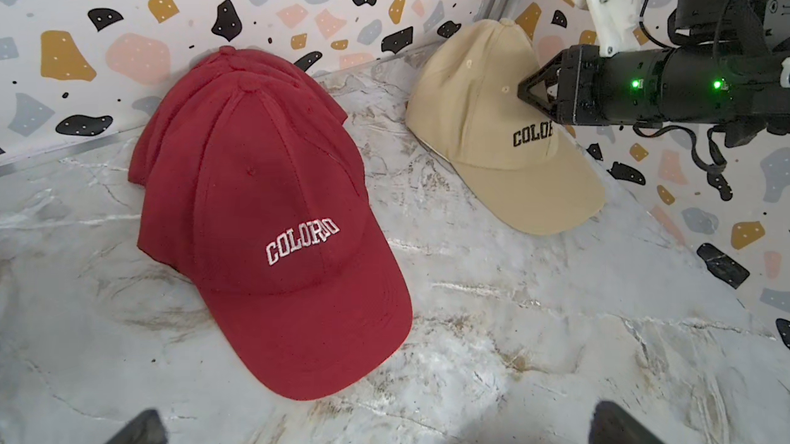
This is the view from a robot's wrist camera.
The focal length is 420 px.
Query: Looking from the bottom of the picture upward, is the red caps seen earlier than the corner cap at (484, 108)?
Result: Yes
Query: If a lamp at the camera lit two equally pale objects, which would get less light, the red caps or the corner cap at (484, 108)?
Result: The corner cap
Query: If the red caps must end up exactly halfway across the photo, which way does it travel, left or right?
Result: Right
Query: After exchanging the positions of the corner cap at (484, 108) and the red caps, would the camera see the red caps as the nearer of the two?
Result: No
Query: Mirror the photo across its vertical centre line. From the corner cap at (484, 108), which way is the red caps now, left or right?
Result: Right
